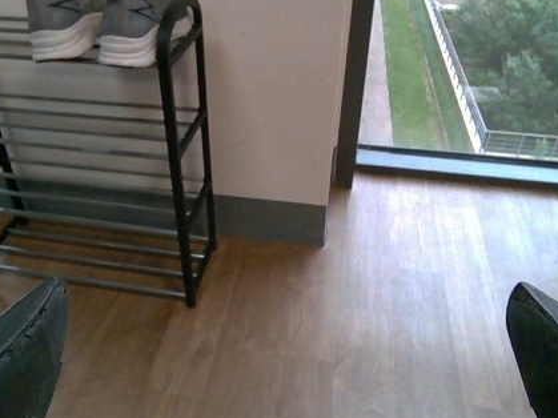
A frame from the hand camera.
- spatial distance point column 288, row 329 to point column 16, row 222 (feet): 2.3
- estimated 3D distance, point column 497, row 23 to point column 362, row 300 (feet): 2.3
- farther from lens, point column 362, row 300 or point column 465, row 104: point column 465, row 104
